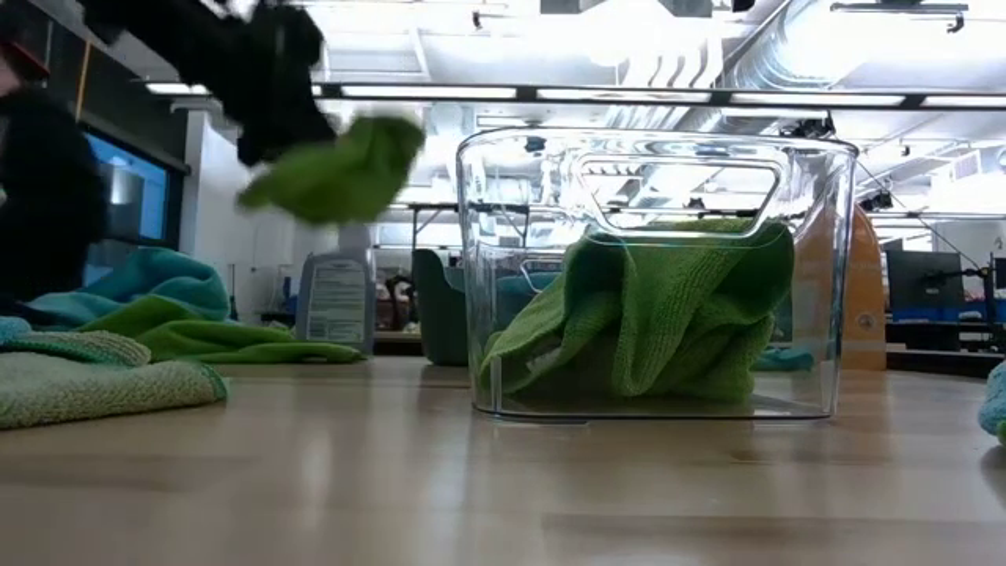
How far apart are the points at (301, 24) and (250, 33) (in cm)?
5.3
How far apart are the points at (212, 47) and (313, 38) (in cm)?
8.8
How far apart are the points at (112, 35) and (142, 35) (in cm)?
3.6
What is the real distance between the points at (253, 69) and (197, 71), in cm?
7.9
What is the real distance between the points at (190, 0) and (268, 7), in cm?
9.9
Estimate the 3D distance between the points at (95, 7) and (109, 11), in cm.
0.9
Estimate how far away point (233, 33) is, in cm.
34.5
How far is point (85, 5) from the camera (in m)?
0.391
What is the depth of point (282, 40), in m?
0.434
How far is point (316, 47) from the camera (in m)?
0.475
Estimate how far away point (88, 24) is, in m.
0.391
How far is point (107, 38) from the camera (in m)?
0.415
